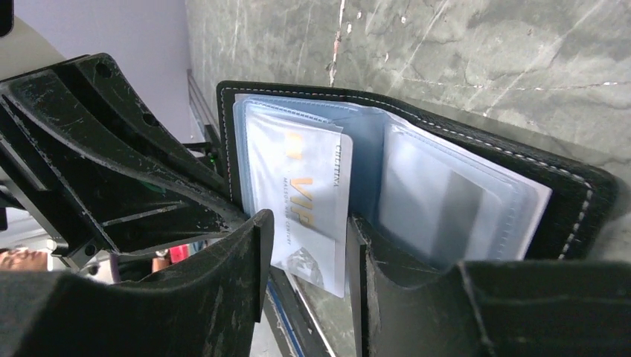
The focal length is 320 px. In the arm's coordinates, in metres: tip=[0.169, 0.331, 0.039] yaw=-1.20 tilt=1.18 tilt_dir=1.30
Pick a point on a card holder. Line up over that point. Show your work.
Card holder: at (583, 187)
Going straight down, the gripper lands at: (308, 217)
Gap right in the image ≈ 0.090 m
Gap up in the image ≈ 0.037 m
Image right, in the arm's axes = (cos(yaw), sin(yaw)) = (cos(-1.20), sin(-1.20)) = (0.362, -0.932)
Image up, in the arm's axes = (-sin(yaw), cos(yaw)) = (0.932, 0.362)
Move = gap right × image right + gap up × image up = 0.090 × (0.362, -0.932) + 0.037 × (0.932, 0.362) = (0.067, -0.070) m
New position = tip + move = (0.169, 0.331) + (0.067, -0.070) = (0.236, 0.261) m
Distance to move = √(0.067² + (-0.070)²) = 0.097 m
Already lined up (within 0.02 m)? 0.097 ≥ 0.02, so no
